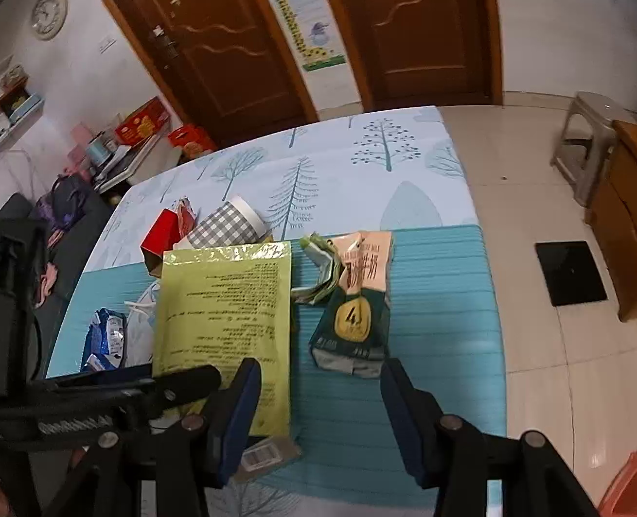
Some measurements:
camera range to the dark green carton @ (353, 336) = 7.3 in.
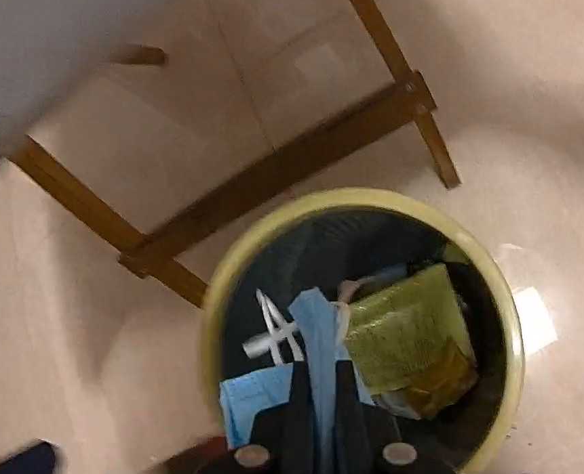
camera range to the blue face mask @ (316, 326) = 5.2 in.
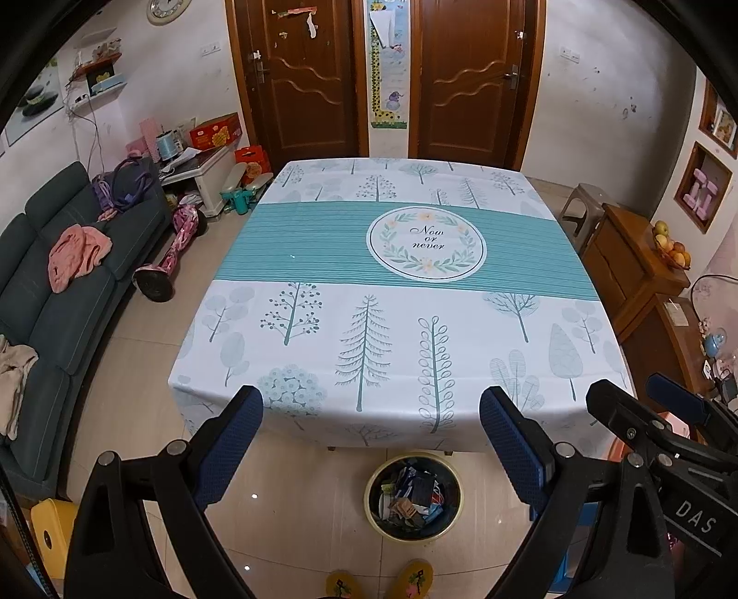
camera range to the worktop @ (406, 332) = 13.8 in.
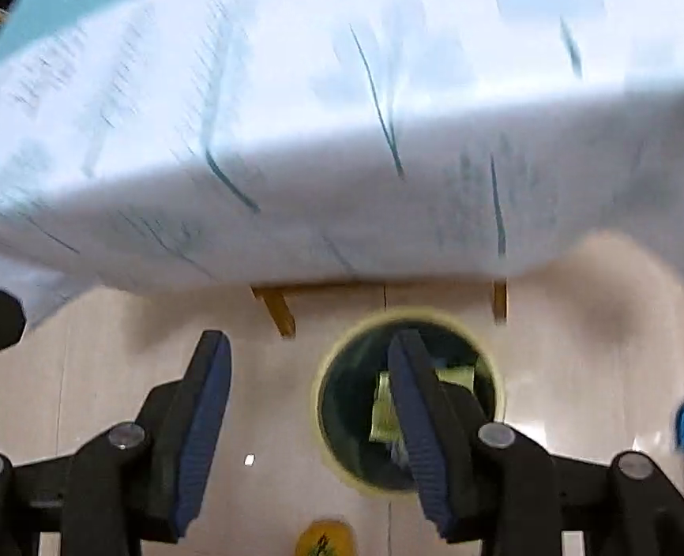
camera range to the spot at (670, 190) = 10.1 in.
